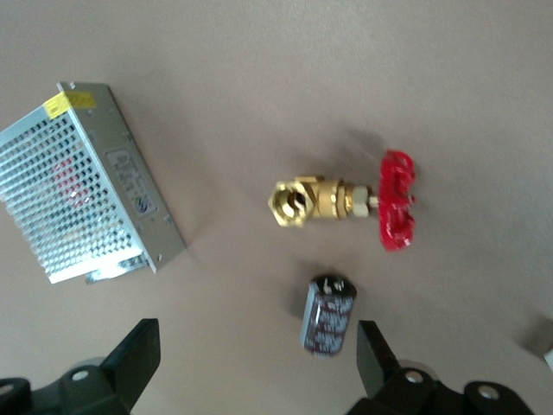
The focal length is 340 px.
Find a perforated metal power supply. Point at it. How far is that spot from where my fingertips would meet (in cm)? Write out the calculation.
Where the fingertips would meet: at (258, 337), depth ≈ 16.4 cm
Perforated metal power supply: at (85, 182), depth ≈ 21.7 cm
Ahead = object depth − fingertip depth = 21.7 − 16.4 = 5.3 cm
Right of the fingertips ≈ -11.6 cm
Down from the fingertips ≈ -8.1 cm
Total distance = √(ahead² + right² + down²) = √(5.3² + (-11.6)² + (-8.1)²) = 15.1 cm
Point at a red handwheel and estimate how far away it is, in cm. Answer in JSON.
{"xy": [397, 201], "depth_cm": 15.7}
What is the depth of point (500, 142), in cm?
17.6
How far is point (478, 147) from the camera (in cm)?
18.0
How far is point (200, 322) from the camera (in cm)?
27.7
